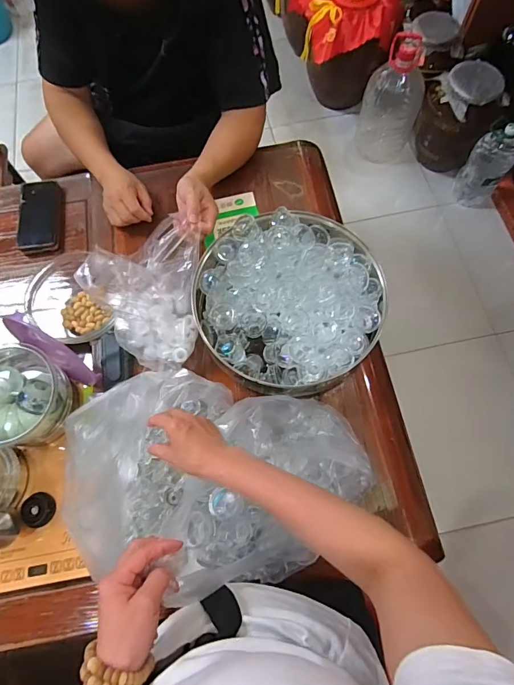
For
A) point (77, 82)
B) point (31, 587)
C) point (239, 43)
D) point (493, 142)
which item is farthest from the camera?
point (493, 142)

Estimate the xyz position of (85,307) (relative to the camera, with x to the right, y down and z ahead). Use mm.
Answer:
(-312, -64, 725)

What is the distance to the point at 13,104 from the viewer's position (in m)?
1.789

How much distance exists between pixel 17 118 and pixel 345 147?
1.458 meters

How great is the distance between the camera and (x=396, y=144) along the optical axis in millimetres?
1594

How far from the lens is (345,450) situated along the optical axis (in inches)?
22.98

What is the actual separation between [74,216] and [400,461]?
0.771 metres

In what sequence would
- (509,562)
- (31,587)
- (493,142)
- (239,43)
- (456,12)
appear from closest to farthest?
(31,587)
(239,43)
(509,562)
(493,142)
(456,12)

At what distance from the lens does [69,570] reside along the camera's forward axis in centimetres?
62.2

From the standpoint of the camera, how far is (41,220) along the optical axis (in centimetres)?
79.0

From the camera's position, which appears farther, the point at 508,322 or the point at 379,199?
the point at 379,199

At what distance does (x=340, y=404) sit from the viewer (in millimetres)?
668

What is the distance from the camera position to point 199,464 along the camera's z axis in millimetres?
451

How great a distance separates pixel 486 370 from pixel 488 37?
1.228 metres

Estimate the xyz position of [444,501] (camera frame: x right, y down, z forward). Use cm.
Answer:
(62.1, 52.8, 131.9)

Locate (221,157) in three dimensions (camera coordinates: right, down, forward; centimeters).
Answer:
(-6.7, -35.0, 75.1)

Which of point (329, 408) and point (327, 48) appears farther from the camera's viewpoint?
point (327, 48)

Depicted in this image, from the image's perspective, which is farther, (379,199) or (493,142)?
(379,199)

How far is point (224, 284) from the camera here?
0.688 m

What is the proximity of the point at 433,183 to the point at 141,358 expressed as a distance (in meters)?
1.428

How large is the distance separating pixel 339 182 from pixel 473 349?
0.922 m

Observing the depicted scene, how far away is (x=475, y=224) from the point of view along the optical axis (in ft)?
5.001

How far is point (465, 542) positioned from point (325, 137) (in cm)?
161.8
